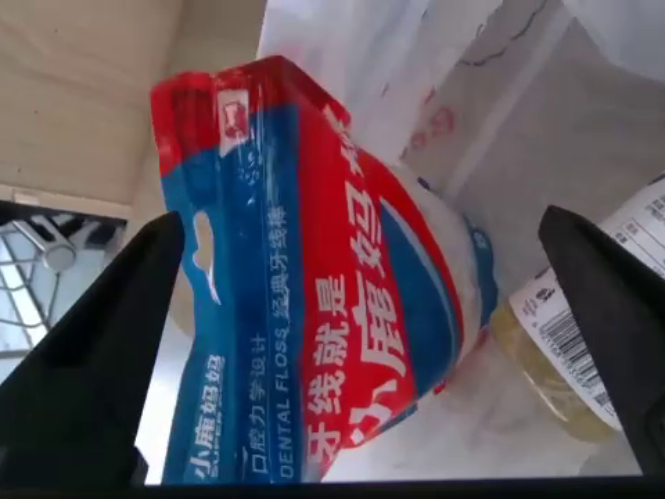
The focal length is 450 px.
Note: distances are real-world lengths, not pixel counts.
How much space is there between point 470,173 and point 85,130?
1.379ft

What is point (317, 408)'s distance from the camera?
14.3 centimetres

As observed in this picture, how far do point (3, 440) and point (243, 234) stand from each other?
9.1cm

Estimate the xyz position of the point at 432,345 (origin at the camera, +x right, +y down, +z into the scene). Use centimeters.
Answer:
(4.0, 3.8, 17.9)

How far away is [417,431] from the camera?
22.1 cm

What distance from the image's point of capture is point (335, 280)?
15.1 centimetres

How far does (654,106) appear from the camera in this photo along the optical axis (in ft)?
0.62

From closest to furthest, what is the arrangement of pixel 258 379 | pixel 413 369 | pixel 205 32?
pixel 258 379 < pixel 413 369 < pixel 205 32

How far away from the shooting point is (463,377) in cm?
22.5

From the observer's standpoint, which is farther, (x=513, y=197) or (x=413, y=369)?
(x=513, y=197)

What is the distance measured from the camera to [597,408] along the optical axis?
0.15 m

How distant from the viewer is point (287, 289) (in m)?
0.14

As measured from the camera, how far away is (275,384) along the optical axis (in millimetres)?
137

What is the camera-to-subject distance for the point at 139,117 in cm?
50.6

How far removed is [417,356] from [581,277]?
0.09 m

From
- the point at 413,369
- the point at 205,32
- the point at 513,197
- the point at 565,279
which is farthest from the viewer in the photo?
the point at 205,32

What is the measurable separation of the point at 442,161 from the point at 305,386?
165 mm

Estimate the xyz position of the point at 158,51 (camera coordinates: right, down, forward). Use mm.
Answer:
(-188, -214, 485)

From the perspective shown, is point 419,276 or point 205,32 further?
point 205,32

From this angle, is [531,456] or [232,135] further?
[531,456]

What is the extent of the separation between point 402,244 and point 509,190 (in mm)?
93

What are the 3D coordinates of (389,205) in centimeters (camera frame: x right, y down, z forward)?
(2.3, -1.7, 17.7)
